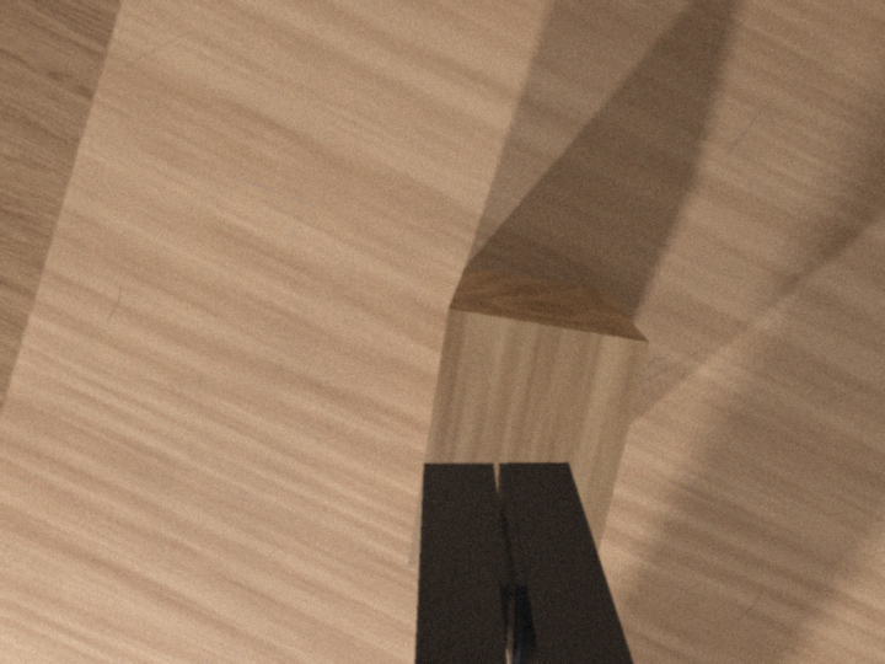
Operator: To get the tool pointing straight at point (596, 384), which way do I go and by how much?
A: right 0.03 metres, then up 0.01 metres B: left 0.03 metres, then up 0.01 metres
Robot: A
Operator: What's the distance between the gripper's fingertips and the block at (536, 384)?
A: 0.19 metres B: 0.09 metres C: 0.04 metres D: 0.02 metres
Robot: C
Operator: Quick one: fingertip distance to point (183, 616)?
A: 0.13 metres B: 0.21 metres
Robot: B
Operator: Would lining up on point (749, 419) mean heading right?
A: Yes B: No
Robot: A
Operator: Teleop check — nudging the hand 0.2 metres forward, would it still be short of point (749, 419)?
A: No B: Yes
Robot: A
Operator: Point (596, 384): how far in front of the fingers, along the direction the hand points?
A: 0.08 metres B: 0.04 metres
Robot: B
